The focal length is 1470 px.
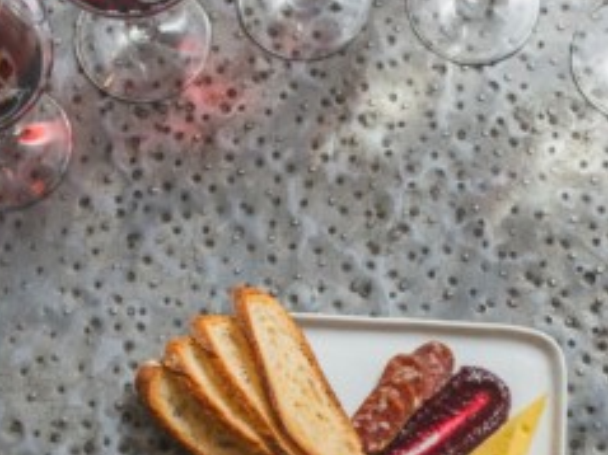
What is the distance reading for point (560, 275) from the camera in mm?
1115

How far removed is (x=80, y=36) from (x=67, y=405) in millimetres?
296

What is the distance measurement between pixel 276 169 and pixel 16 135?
0.20 m

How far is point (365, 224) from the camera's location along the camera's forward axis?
1.13m

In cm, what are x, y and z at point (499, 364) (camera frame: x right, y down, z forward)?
(15, 10, 109)

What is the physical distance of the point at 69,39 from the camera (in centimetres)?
119

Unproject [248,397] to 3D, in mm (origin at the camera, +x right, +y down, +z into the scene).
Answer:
(-40, 121, 1043)

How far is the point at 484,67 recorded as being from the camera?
1171 millimetres

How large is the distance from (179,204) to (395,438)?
0.25m

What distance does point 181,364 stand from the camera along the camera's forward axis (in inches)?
41.7

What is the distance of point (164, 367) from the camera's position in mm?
1077

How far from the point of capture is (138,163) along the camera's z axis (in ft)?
3.79

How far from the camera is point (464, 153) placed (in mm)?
1150

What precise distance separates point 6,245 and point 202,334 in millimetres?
176

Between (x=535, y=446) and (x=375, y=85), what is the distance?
314 mm

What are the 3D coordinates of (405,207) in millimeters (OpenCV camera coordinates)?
(79, -16, 1138)

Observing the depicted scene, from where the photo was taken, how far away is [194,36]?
1.19m

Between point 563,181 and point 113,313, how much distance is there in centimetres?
36
